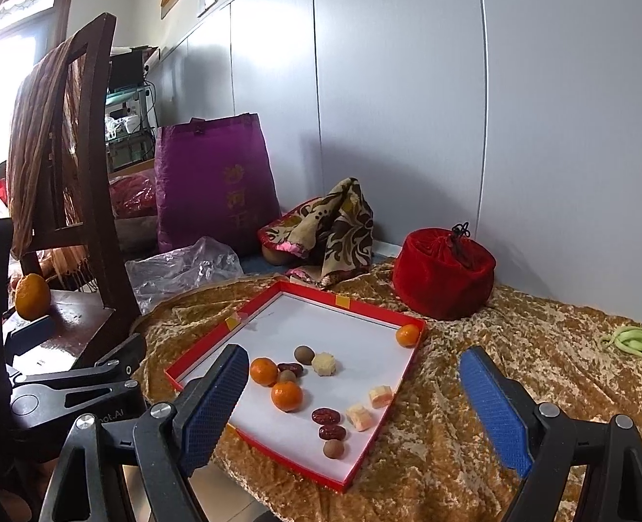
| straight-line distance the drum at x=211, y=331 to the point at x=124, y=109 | Drum not found |
| the point at x=241, y=48 camera depth | 740 millimetres |
| red-rimmed white tray position in the image | x=296, y=290 |
| the point at x=454, y=324 distance from viewpoint | 420 millimetres |
